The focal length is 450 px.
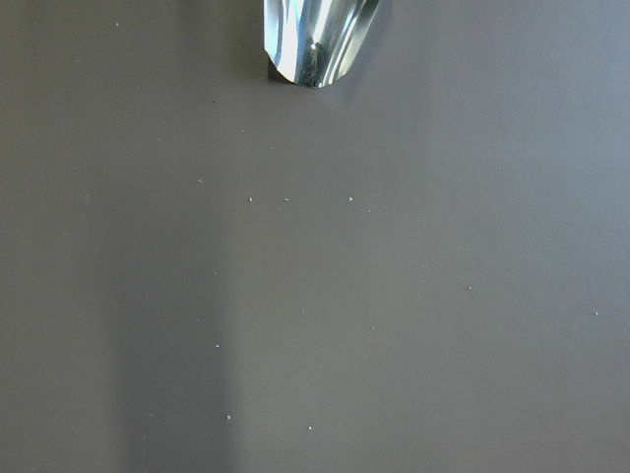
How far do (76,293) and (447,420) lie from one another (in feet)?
1.034

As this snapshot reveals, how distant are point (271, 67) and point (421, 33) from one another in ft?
0.411

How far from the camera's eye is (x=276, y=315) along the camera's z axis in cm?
36.6

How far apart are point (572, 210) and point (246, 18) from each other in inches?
12.11

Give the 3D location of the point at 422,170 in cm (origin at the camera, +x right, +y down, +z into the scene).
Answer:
(8.7, -5.2, 37.0)

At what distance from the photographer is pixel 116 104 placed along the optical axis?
361 mm

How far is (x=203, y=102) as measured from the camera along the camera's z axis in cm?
36.4

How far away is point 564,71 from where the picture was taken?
1.225ft

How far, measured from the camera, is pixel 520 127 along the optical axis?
1.222ft

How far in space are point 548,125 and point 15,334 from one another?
0.461 m

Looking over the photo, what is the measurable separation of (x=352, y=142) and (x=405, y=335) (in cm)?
16.2

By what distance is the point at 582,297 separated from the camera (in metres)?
0.375

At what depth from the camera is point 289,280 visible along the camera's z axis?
0.366 meters

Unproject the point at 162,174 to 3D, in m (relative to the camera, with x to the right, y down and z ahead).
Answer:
(-0.122, -0.048, 0.363)

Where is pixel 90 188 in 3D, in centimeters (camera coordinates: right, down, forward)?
(-17.9, -3.7, 36.0)

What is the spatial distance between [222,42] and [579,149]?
0.994ft

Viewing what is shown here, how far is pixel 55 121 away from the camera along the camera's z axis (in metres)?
0.359

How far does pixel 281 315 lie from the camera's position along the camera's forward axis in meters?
0.366
